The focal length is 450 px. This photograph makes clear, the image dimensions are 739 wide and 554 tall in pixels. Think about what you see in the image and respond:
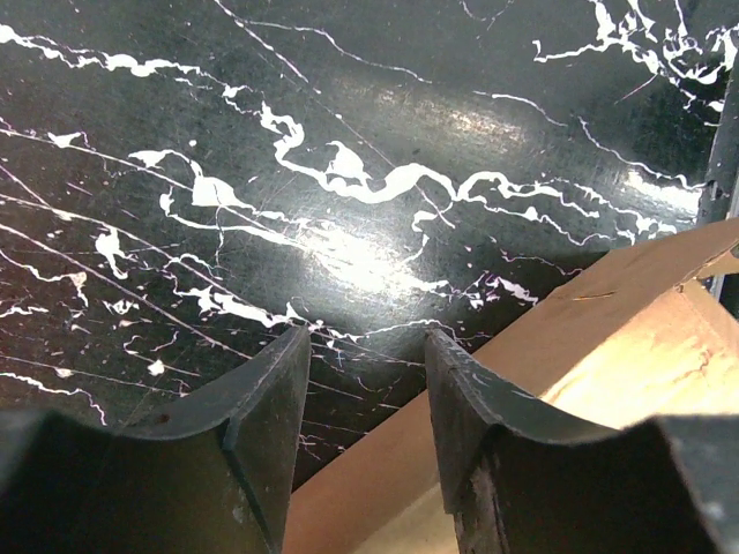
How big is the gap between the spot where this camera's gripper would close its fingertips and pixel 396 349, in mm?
71

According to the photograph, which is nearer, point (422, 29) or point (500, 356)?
point (500, 356)

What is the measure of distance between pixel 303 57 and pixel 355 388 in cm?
15.5

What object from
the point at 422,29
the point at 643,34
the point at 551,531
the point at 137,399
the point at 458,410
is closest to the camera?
the point at 551,531

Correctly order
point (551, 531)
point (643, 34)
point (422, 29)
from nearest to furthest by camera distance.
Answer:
1. point (551, 531)
2. point (422, 29)
3. point (643, 34)

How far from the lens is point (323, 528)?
0.166 m

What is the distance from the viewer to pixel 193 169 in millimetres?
196

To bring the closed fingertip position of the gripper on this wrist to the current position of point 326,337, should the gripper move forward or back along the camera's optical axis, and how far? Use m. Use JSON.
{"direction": "forward", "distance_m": 0.061}

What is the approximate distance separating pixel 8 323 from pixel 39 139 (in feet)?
0.252

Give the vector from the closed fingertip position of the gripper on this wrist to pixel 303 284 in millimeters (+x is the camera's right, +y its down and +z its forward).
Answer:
(-29, -18, 58)

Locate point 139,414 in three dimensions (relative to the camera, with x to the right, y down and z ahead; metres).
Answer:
(-0.100, 0.058, 0.193)

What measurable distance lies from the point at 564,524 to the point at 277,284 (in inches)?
6.59

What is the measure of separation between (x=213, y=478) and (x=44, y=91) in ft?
0.640

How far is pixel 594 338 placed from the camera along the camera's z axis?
14.8 centimetres

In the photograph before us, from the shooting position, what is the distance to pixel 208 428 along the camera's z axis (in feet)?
0.221

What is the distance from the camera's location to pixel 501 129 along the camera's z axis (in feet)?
0.744

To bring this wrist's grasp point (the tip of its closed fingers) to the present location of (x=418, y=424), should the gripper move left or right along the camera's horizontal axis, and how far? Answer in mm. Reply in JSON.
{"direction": "right", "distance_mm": 22}

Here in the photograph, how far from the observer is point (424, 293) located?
0.721 feet

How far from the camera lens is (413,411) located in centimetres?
20.4

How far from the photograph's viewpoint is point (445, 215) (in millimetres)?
221

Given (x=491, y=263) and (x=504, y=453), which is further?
(x=491, y=263)

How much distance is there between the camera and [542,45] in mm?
230

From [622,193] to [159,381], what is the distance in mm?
251

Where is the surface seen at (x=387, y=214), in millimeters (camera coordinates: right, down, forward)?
(8, -32, 215)

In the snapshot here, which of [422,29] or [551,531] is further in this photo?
[422,29]

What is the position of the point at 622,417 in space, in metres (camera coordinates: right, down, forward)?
(0.078, 0.042, 0.138)

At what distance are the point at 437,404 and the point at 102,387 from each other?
0.486 feet
